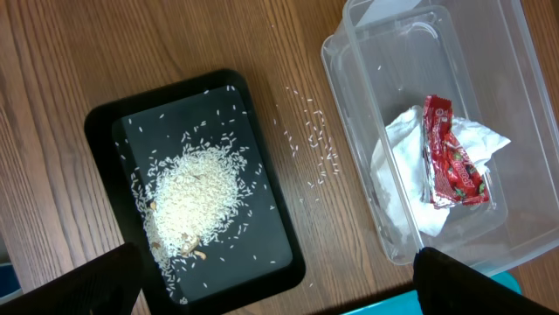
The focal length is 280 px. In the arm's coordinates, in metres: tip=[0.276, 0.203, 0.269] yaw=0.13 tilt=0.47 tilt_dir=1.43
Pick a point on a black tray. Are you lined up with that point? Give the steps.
Black tray: pixel (243, 279)
Where the gripper would land: (250, 183)
Offset right in the image: about -0.008 m
Offset up in the image: about -0.126 m
Image right, in the arm's axes = (cos(yaw), sin(yaw)) = (cos(0.13), sin(0.13)) = (0.992, 0.130)
Image up, in the arm's axes = (-sin(yaw), cos(yaw)) = (-0.130, 0.992)
Move = offset right * image right + offset up * image up = -0.008 * (0.992, 0.130) + (-0.126) * (-0.130, 0.992) = (0.008, -0.126) m
Goal = tip + move = (0.276, 0.203) + (0.008, -0.126) = (0.284, 0.077) m
Distance to move = sqrt(0.008^2 + (-0.126)^2) = 0.126 m
Lined up (within 0.02 m)? 0.126 >= 0.02, so no
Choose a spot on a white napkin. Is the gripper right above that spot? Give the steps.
White napkin: pixel (480, 140)
Where the gripper would land: (250, 183)
Offset right in the image: about 0.277 m
Offset up in the image: about 0.058 m
Image right, in the arm's axes = (cos(yaw), sin(yaw)) = (cos(0.13), sin(0.13)) = (0.992, 0.130)
Image up, in the arm's axes = (-sin(yaw), cos(yaw)) = (-0.130, 0.992)
Move = offset right * image right + offset up * image up = 0.277 * (0.992, 0.130) + 0.058 * (-0.130, 0.992) = (0.267, 0.094) m
Goal = tip + move = (0.276, 0.203) + (0.267, 0.094) = (0.543, 0.297) m
Distance to move = sqrt(0.267^2 + 0.094^2) = 0.283 m
Lined up (within 0.02 m)? 0.283 >= 0.02, so no
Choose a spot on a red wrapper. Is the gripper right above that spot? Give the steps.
Red wrapper: pixel (455, 185)
Where the gripper would land: (250, 183)
Offset right in the image: about 0.238 m
Offset up in the image: about 0.004 m
Image right, in the arm's axes = (cos(yaw), sin(yaw)) = (cos(0.13), sin(0.13)) = (0.992, 0.130)
Image up, in the arm's axes = (-sin(yaw), cos(yaw)) = (-0.130, 0.992)
Move = offset right * image right + offset up * image up = 0.238 * (0.992, 0.130) + 0.004 * (-0.130, 0.992) = (0.236, 0.035) m
Goal = tip + move = (0.276, 0.203) + (0.236, 0.035) = (0.512, 0.238) m
Distance to move = sqrt(0.236^2 + 0.035^2) = 0.239 m
Lined up (within 0.02 m)? 0.239 >= 0.02, so no
